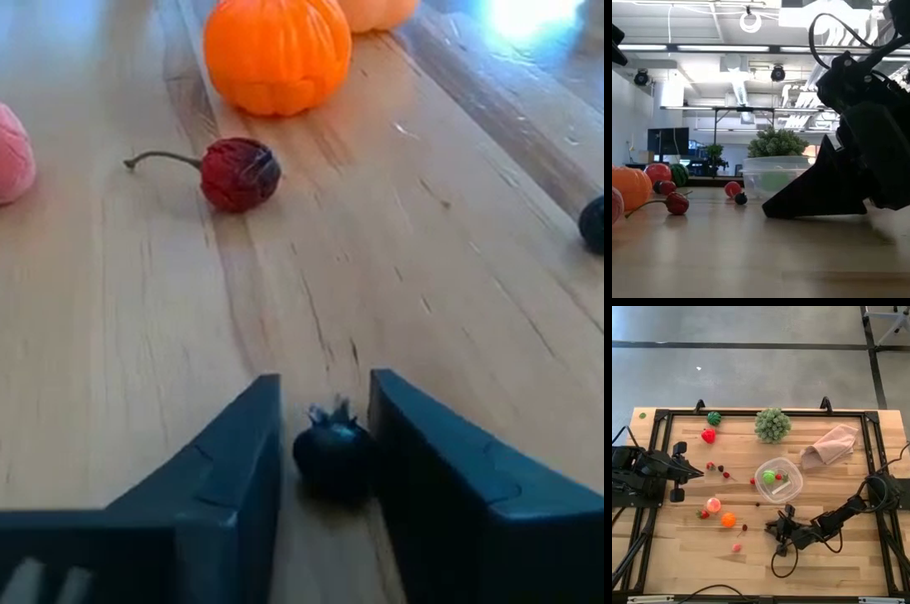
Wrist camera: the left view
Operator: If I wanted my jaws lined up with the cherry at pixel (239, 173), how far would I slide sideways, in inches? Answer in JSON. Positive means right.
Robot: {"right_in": -0.8}
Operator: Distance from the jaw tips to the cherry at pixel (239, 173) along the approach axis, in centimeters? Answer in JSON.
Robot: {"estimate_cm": 6.3}
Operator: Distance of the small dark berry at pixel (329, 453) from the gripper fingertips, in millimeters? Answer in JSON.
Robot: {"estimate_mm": 14}
